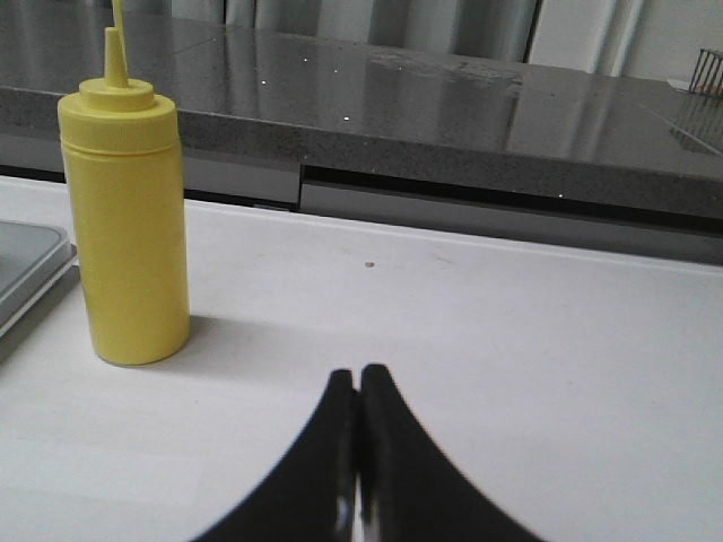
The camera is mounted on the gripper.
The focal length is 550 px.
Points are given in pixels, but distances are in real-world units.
Question: Length of the straight line joining the spot at pixel <503, 272> and the spot at pixel <368, 227>? Tell me briefly.
Answer: Straight line: 0.143 meters.

Question: Please report the distance between the lens and the spot at pixel <668, 269>. Tell me briefly.
Answer: Its depth is about 0.563 meters.

Question: Along the camera's depth axis, how much farther is the spot at pixel <368, 227> than the spot at pixel <537, 306>? Tell me briefly.
Answer: 0.099 meters behind.

Question: Taking depth into account, what's the distance between the spot at pixel <385, 442> and the spot at pixel <564, 312>? Tell me briefly.
Answer: Roughly 0.427 meters in a straight line.

Question: What's the z-distance of the spot at pixel <503, 272> from the camera? Tell me briefly.
Answer: It's roughly 0.522 meters from the lens.

Question: Which is closer to the camera if you compare the spot at pixel <385, 442> and the spot at pixel <564, 312>? Tell me briefly.
Answer: The spot at pixel <385, 442> is closer to the camera.

Question: i need the depth for the spot at pixel <18, 491>
Tell me briefly.
Answer: Roughly 0.275 meters from the viewpoint.

